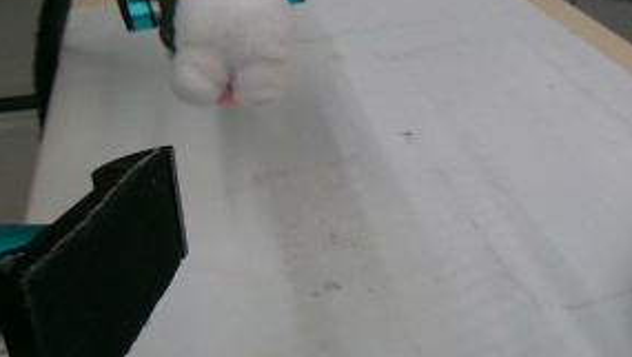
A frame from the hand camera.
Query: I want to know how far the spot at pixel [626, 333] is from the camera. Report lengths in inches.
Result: 9.7 in
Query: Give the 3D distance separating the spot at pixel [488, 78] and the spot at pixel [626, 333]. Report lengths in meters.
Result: 0.249 m
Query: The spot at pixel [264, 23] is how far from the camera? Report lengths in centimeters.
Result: 17.9 cm
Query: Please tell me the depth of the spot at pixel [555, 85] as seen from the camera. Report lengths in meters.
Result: 0.416 m
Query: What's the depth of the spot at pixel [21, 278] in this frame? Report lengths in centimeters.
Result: 5.5 cm
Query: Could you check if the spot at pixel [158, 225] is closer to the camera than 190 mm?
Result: yes
